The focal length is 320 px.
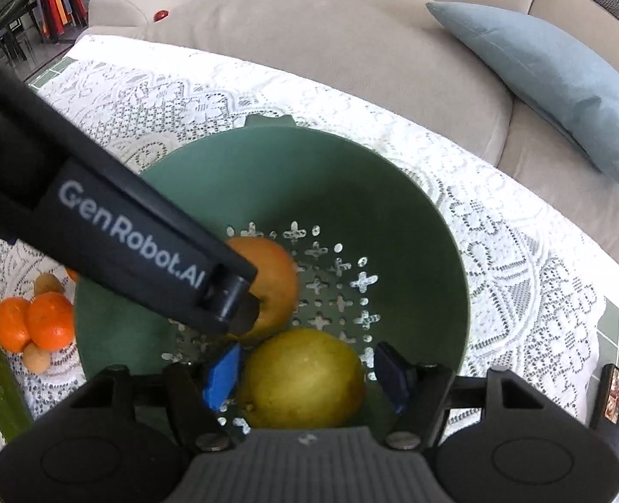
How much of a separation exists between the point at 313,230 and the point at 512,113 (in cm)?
41.8

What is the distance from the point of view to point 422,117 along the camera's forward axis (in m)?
0.352

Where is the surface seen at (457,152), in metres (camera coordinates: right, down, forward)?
(0.158, -0.108, 0.312)

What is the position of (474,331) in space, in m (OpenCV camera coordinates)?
(0.125, 0.059, 0.218)

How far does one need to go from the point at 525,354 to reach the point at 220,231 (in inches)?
10.17

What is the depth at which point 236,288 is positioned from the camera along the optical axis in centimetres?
7.0

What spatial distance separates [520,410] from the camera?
0.186ft

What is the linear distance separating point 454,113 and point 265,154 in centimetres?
29.8

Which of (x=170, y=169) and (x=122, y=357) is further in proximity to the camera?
(x=170, y=169)

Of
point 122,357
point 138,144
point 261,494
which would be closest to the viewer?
point 261,494

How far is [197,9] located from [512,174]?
66.8 centimetres

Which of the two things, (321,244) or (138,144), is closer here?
(321,244)

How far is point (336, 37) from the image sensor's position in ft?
1.391

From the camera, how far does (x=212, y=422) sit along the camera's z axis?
6.1 centimetres

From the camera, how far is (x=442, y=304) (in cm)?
15.4

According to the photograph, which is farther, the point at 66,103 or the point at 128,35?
the point at 128,35

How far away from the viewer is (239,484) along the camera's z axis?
42 mm

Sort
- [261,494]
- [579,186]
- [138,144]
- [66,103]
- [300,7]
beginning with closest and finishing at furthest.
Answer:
[261,494] < [138,144] < [579,186] < [66,103] < [300,7]

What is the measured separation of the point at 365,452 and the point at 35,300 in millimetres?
242

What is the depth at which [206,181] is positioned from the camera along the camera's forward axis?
20.1 cm

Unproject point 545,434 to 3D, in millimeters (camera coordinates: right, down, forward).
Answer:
(50, 38, 46)

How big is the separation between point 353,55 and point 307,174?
12.02 inches

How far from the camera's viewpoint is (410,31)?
0.448 metres
